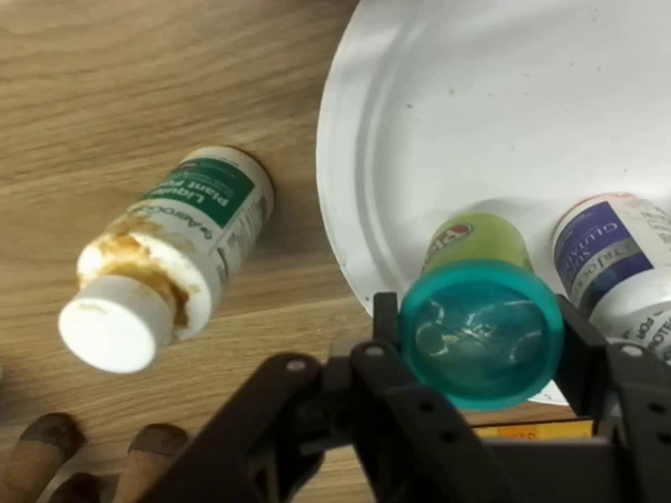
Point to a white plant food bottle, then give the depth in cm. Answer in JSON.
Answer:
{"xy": [200, 202], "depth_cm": 17.3}

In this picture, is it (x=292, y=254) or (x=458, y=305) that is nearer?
(x=458, y=305)

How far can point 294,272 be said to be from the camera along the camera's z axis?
0.243 m

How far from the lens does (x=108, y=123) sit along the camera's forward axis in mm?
218

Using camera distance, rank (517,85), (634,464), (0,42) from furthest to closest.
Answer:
(0,42) → (517,85) → (634,464)

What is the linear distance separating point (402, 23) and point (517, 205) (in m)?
0.087

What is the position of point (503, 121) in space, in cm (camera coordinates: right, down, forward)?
(6.3, -4.9, 18.8)

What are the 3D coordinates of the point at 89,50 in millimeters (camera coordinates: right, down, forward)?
(-92, -76, 203)

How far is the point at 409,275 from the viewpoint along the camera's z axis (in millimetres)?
221

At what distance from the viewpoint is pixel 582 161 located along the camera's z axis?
0.191 metres

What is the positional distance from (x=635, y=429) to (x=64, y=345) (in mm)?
289

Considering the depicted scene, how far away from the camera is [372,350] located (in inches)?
4.90

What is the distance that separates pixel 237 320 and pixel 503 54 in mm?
174

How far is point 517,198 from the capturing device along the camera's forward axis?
0.203 metres

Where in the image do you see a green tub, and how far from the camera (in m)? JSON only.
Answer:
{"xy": [479, 244], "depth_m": 0.157}

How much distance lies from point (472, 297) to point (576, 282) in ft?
0.193

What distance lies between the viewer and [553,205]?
202mm

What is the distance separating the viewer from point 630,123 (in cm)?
18.0

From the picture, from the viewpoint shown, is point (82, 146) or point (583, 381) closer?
point (583, 381)
